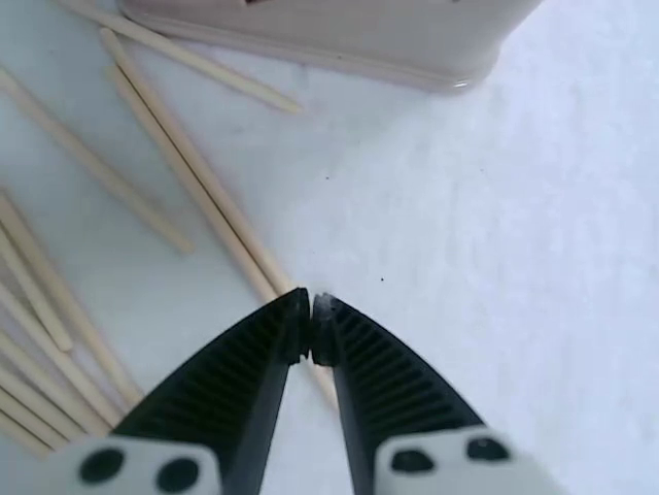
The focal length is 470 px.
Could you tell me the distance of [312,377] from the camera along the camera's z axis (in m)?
0.178

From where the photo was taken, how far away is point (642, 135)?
178mm

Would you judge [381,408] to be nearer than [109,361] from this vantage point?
Yes

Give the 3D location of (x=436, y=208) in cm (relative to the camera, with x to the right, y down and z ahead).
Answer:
(4.3, -1.2, 17.9)

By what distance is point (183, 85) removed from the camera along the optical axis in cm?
18.1

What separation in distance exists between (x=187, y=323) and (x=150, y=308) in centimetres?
1.5

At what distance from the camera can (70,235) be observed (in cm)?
18.1

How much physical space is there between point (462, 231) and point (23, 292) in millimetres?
170

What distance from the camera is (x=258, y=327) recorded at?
0.119 meters

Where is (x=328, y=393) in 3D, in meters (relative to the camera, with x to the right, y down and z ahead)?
(0.002, 0.058, 0.178)

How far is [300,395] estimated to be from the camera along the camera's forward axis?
0.585ft

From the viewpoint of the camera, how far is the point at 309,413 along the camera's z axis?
17.8cm

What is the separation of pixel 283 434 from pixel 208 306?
0.056 meters

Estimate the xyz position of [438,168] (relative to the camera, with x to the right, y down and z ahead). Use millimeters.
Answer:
(44, -28, 179)

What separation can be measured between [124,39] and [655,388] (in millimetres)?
243

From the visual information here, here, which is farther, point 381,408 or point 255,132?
point 255,132

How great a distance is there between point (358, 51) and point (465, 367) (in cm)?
12.3

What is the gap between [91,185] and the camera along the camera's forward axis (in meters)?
0.181

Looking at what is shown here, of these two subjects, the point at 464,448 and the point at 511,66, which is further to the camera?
the point at 511,66

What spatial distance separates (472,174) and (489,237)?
2.5 cm

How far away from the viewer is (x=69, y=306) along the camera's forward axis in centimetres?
18.0
